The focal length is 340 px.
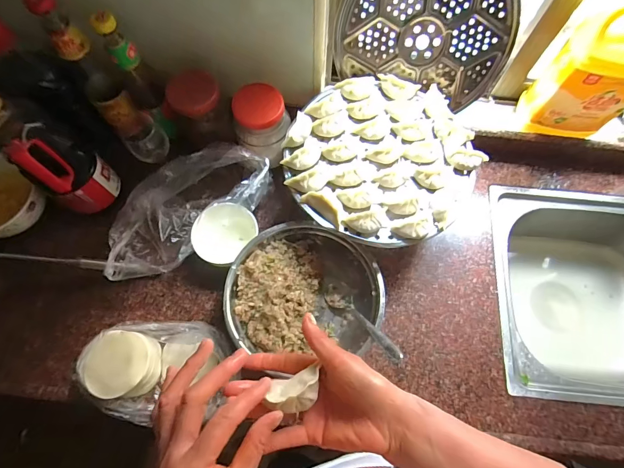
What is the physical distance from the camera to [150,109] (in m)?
0.615

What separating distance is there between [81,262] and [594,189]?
955 millimetres

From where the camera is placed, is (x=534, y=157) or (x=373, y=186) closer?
(x=373, y=186)

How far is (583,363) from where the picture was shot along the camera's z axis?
0.707 metres

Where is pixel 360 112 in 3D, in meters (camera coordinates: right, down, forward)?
(0.083, -0.205, 0.576)

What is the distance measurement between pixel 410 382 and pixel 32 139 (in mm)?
659

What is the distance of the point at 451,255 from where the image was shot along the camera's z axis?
2.030ft

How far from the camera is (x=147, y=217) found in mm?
600

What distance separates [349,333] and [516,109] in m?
0.554

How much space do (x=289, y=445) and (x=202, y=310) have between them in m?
0.324

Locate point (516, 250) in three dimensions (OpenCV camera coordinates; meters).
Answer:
(0.629, 0.051, 1.027)

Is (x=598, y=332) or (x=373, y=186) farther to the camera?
(x=598, y=332)

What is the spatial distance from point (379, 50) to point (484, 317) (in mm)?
500

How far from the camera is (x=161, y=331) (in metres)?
0.544

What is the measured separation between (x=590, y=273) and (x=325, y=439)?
2.901ft

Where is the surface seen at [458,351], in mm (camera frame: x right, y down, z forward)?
(246, 197, 560)

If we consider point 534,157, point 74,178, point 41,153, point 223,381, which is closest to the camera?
point 223,381

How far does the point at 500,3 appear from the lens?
1.741 feet

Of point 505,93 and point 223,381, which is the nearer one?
point 223,381

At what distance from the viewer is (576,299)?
2.370ft

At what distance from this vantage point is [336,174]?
527 millimetres

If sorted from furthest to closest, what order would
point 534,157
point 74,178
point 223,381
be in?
point 534,157, point 74,178, point 223,381

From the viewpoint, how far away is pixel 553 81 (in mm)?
569
